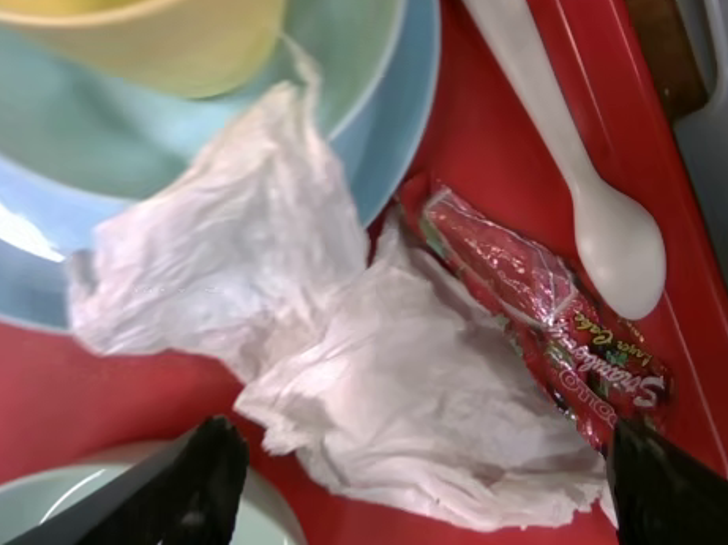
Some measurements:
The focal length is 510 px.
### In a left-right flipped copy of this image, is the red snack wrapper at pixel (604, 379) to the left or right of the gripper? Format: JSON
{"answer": "left"}

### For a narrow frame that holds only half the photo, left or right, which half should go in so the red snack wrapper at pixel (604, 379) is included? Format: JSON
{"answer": "right"}

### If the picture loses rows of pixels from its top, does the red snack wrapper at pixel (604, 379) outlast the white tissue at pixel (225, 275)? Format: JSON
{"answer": "yes"}

